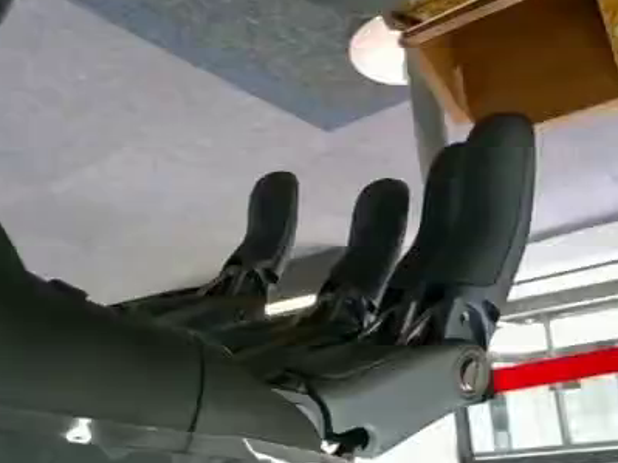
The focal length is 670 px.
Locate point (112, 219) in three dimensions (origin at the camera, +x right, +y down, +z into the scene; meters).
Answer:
(-0.612, -0.042, 2.194)

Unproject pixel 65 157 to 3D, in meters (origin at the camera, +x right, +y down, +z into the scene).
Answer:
(-0.627, -0.196, 1.816)

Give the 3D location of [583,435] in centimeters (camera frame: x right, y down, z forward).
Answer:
(98.7, 73.7, 234.3)

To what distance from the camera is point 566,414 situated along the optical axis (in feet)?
7.794

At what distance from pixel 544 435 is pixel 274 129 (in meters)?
1.546

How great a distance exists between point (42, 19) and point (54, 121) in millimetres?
372

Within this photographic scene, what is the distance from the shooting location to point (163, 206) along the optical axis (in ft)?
6.954

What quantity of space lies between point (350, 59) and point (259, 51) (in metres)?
0.197

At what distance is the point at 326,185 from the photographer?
2029mm

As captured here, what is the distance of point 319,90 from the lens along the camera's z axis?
1.561 m

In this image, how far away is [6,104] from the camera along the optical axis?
5.179 feet

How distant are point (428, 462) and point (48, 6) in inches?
77.19

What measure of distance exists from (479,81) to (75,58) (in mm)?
1420

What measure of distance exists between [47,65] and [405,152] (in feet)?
2.995

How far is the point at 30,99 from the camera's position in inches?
61.53

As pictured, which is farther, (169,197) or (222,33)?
(169,197)

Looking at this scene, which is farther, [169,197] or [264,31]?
[169,197]

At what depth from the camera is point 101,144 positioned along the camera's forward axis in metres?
1.747

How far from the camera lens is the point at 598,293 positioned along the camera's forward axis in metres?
2.367

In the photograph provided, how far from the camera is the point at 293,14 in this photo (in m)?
1.305
